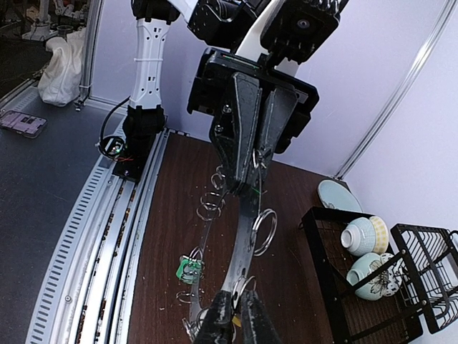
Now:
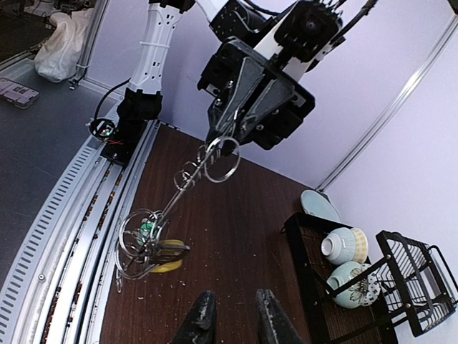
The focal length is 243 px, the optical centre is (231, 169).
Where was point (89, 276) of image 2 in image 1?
[112, 292]
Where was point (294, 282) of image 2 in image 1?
[314, 277]
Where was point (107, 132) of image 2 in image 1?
[117, 150]
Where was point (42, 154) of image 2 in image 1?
[56, 181]
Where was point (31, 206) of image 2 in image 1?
[52, 233]
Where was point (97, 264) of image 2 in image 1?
[119, 280]
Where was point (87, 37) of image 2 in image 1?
[85, 57]
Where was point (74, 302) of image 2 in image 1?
[100, 318]
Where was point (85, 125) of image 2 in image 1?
[95, 146]
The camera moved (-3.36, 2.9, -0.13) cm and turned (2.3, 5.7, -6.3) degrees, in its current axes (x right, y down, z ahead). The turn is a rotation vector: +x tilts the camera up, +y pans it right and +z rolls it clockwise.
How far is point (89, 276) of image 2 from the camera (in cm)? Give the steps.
Match in image 1: (112, 292)
Lens distortion: too large to triangulate
Depth ≈ 31.1 cm
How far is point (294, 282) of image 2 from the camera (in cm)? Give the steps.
Match in image 1: (314, 277)
Lens distortion: too large to triangulate
Depth ≈ 52.3 cm
